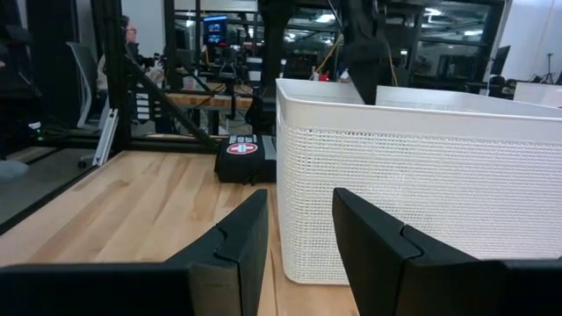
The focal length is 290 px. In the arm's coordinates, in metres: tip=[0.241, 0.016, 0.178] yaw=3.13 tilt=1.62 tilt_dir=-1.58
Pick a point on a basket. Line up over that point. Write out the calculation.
Basket: pixel (448, 154)
Where the gripper would land: below the picture
Error right in the picture ≈ 0.128 m
Error up in the picture ≈ 0.122 m
Picture right, in the arm's axes = (cos(yaw), sin(yaw)) = (cos(3.13), sin(3.13)) = (-1.000, 0.012)
Picture up, in the arm's axes = (-sin(yaw), cos(yaw)) = (-0.012, -1.000)
Move = error right · picture right + error up · picture up = 0.128 · (-1.000, 0.012) + 0.122 · (-0.012, -1.000) = (-0.129, -0.120) m
New position = tip + move = (0.241, 0.016) + (-0.129, -0.120) = (0.112, -0.104) m
Length of the move = √((-0.129)² + (-0.120)²) = 0.176 m
Lined up to begin with (within 0.02 m)? 0.176 ≥ 0.02, so no
